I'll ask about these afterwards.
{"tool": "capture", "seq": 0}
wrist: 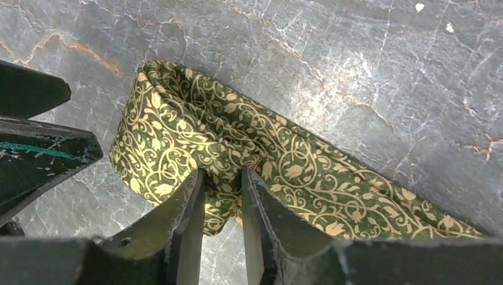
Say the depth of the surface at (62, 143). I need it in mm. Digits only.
133
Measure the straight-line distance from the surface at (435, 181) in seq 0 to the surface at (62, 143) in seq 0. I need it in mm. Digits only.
146
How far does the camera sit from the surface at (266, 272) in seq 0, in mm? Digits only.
62
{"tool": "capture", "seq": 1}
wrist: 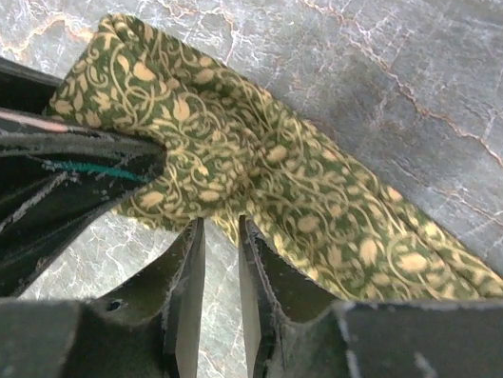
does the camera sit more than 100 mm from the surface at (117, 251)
yes
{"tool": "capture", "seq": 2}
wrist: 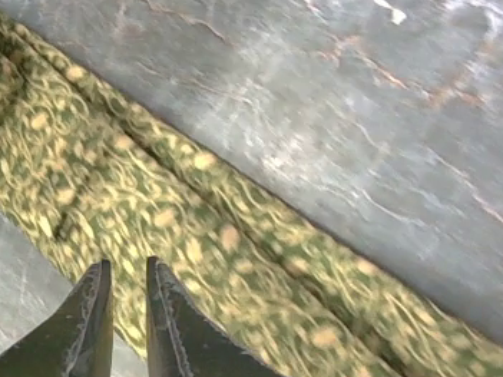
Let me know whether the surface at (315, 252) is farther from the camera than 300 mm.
no
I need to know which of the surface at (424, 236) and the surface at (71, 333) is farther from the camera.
surface at (424, 236)
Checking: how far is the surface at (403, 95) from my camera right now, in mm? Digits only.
182
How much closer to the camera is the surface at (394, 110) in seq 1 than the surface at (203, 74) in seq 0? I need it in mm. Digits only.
39
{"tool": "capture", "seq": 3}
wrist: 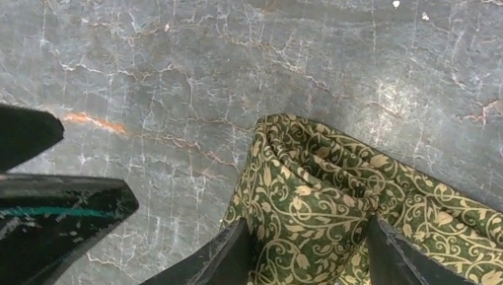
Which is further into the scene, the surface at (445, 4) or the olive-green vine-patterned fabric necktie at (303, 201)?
surface at (445, 4)
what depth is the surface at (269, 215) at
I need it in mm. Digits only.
141
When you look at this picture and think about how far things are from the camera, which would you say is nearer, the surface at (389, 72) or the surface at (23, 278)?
surface at (23, 278)
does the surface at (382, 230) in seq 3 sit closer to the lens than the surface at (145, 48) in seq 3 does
yes
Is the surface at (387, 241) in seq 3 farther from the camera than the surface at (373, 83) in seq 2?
no
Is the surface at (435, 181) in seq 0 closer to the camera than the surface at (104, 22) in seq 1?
no
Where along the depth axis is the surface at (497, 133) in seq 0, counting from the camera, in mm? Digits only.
129
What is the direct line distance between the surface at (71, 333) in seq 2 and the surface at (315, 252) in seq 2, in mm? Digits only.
99
